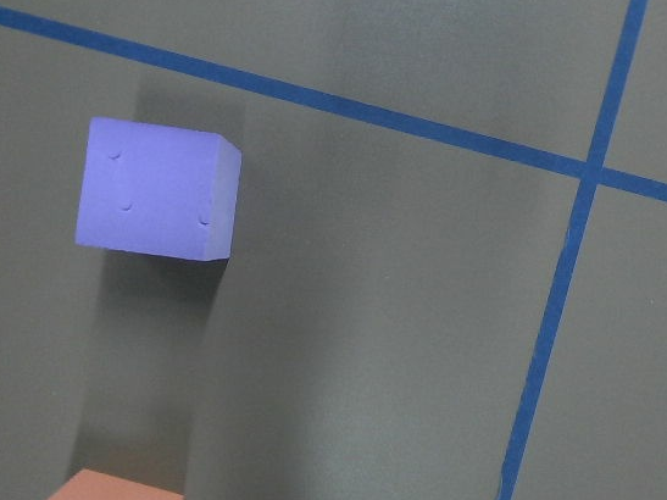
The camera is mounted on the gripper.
### depth of the surface at (666, 461)
327 mm.

### depth of the surface at (446, 350)
326 mm.

### depth of the surface at (232, 337)
326 mm.

### depth of the surface at (470, 200)
323 mm.

### depth of the surface at (240, 217)
324 mm.

### depth of the surface at (199, 435)
328 mm.

### Compute the norm of the vector from the surface at (240, 217) to the surface at (470, 200).
132 mm.

